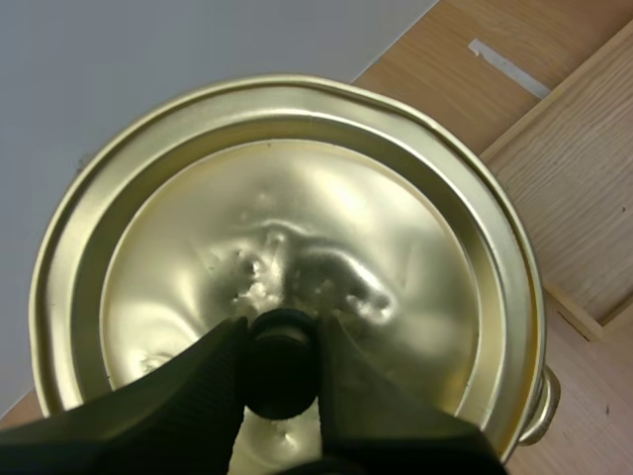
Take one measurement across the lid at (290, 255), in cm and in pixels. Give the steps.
Actual size: about 16.9 cm
Endpoints: (47, 231), (538, 281)
Size in pixels = sqrt((538 - 47)^2 + (281 - 231)^2) = 494 px
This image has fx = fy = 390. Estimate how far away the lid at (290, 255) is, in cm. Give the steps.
Distance = focal length * actual size / size in pixels = 390 * 16.9 / 494 = 13.3 cm
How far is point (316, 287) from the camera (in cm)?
14.2
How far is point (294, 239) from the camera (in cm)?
14.2
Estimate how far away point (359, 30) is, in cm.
34.5
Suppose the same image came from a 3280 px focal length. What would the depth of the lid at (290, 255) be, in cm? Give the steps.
Distance = focal length * actual size / size in pixels = 3280 * 16.9 / 494 = 112.2 cm
